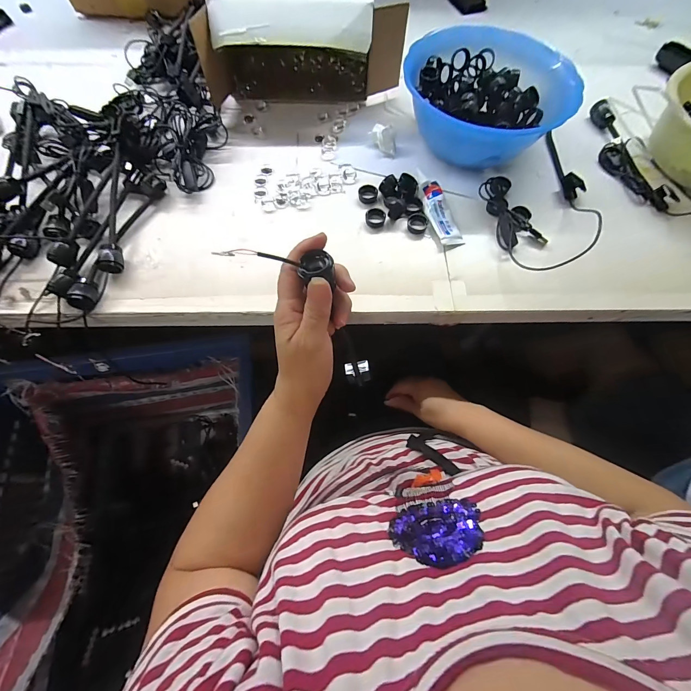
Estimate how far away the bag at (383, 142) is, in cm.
51.1
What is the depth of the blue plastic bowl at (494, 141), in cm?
49.0
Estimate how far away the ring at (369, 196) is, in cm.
47.8
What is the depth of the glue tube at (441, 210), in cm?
46.0
